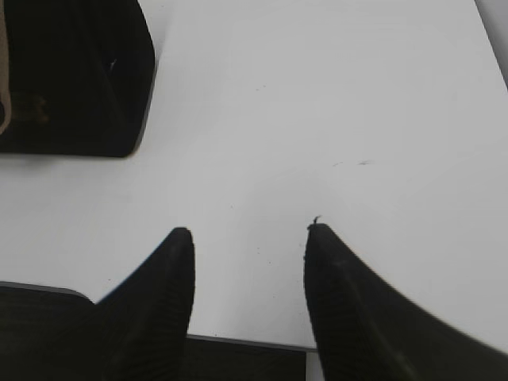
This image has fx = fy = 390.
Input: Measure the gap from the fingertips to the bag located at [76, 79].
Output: 273 mm.
